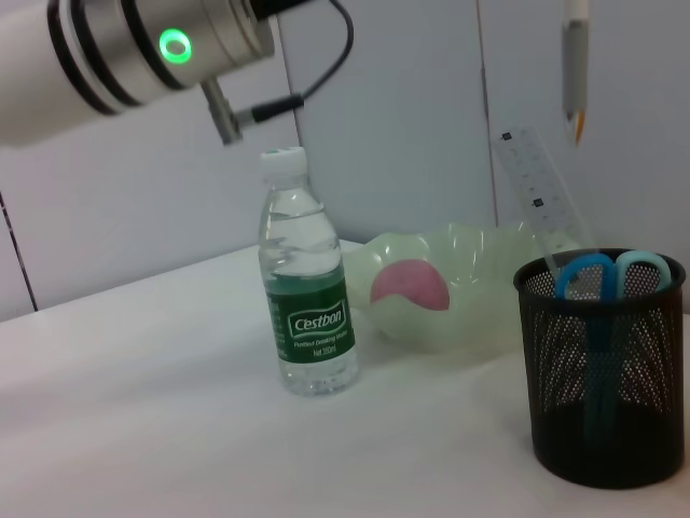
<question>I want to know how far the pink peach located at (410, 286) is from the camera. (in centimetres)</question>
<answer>53.6 centimetres</answer>
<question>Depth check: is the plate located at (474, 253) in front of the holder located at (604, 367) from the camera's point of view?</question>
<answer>No</answer>
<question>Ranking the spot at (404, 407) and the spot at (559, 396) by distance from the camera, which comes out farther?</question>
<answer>The spot at (404, 407)</answer>
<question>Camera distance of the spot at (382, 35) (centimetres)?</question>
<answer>74.1 centimetres</answer>
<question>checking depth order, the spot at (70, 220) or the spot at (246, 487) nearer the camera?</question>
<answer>The spot at (246, 487)</answer>
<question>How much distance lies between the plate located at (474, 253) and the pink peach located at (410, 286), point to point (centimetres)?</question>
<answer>13.9 centimetres</answer>
